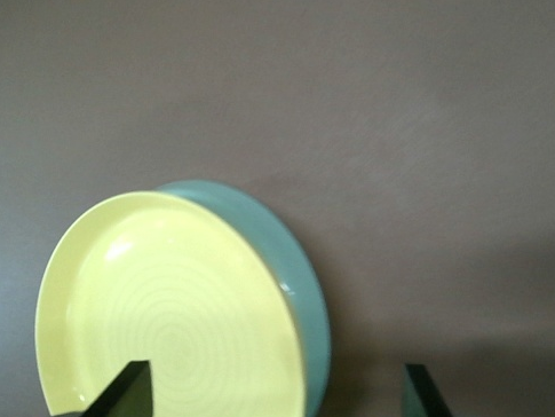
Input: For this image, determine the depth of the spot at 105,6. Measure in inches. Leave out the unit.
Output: 12.5
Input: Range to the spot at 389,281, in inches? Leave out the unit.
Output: 8.8
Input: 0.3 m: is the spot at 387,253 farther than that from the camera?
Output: No
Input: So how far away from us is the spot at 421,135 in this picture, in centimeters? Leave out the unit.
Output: 21.5
